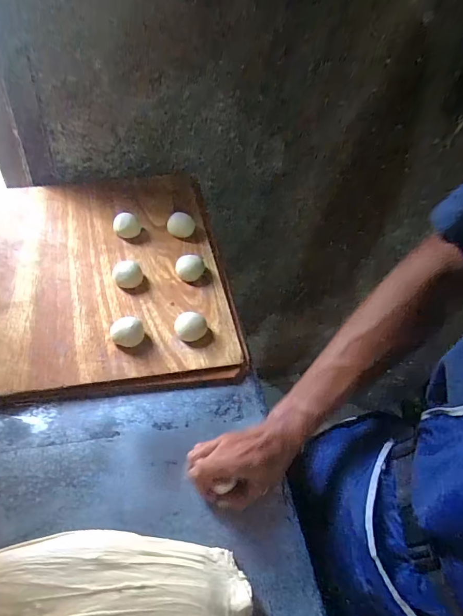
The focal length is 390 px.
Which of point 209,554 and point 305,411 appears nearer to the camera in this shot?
point 209,554

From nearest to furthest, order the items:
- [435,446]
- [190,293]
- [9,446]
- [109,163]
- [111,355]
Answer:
[435,446] → [9,446] → [111,355] → [190,293] → [109,163]

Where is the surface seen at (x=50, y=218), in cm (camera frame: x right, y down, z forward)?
(-32.1, -14.7, 67.9)

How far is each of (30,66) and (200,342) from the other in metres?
0.502

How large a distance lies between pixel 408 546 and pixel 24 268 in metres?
0.617

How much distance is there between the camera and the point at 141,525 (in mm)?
398

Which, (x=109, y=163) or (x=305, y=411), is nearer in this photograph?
(x=305, y=411)

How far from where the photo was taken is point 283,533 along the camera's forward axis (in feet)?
1.389

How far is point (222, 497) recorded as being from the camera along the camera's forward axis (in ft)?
1.387

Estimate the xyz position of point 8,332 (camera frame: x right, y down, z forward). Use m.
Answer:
(-0.322, 0.039, 0.513)

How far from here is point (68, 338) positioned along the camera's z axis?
20.67 inches

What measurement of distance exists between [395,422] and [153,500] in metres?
0.299

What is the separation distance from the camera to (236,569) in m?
0.377

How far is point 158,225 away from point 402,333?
43.6cm

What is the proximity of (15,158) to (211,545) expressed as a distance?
2.416 feet

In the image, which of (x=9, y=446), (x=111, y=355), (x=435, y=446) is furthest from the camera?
(x=111, y=355)

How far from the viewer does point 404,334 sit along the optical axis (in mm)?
434

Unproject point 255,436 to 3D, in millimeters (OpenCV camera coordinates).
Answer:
(26, 156, 443)

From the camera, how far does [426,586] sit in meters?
0.349

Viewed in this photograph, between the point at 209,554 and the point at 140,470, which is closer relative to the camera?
the point at 209,554

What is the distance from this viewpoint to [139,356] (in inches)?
20.72

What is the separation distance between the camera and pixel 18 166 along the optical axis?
73.6 centimetres

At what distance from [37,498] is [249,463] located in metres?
0.254
